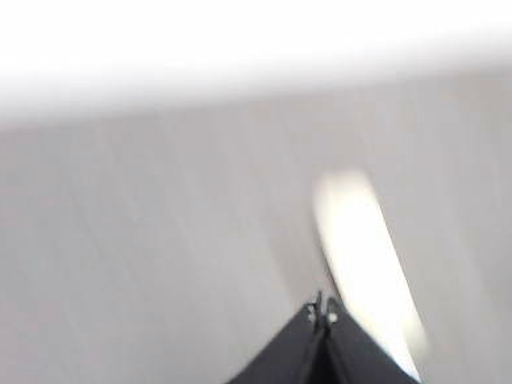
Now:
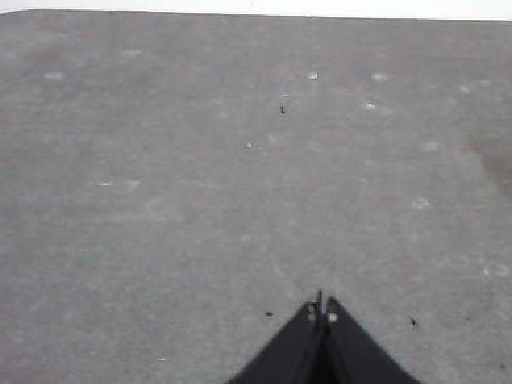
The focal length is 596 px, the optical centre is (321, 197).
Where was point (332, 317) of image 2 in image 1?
on the gripper
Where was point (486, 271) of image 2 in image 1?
out of view
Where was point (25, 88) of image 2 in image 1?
out of view
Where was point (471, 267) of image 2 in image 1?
out of view
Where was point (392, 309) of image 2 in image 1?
out of view
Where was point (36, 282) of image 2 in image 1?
out of view
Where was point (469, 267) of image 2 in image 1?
out of view
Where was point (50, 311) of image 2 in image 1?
out of view
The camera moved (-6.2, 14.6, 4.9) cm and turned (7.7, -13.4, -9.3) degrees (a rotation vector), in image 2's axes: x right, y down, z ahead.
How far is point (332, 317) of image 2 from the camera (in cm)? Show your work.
Match in image 1: it moves with the camera, so can't triangulate
Depth by eye ~ 12.0 cm
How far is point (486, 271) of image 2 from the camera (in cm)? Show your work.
Match in image 1: out of view, so can't triangulate
Depth by eye ~ 33.5 cm
